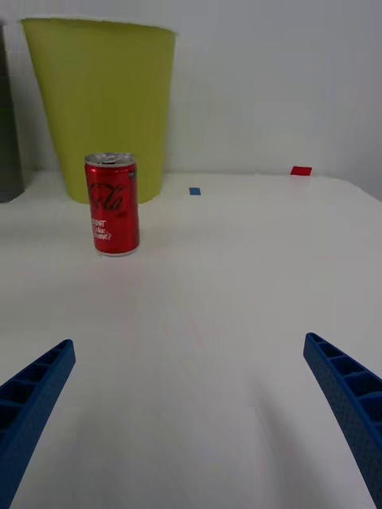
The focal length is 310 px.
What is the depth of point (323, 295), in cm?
31.3
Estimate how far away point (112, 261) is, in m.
0.345
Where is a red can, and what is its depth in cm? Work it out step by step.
Position in the image: (112, 203)
Edges: (109, 153), (115, 254)
Span in pixels = sqrt((115 - 109)^2 + (254 - 153)^2) = 101 px
Physical span ≈ 10.9 cm
Distance = focal length * physical span / span in pixels = 310 * 10.9 / 101 = 33.5 cm
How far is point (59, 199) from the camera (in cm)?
48.8
